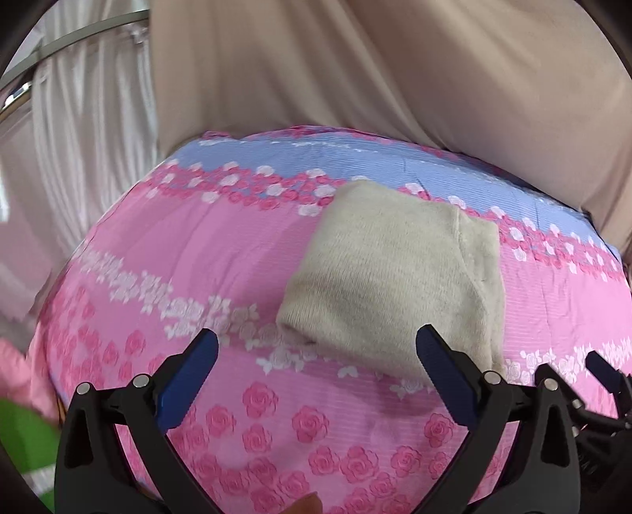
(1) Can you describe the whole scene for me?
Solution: A folded, cream-coloured piece of soft fabric rests on a pink sheet printed with roses and white flowers, with a blue band near the far edge. Behind it hangs or drapes smooth beige fabric, with shiny silvery-white cloth to the left. Black jointed gripper arms come in from the bottom and right, and a bit of green and white shows in the lower left corner.
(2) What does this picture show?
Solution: Two black gripper arms with dark pads reach over a pink floral sheet where a folded cream fabric item is lying.
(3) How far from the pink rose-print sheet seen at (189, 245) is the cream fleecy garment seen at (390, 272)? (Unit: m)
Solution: I'd say 0.273 m.
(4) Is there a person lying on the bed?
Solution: No, nobody is there.
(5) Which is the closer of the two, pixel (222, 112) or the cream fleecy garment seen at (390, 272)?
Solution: The cream fleecy garment seen at (390, 272) is the nearer one.
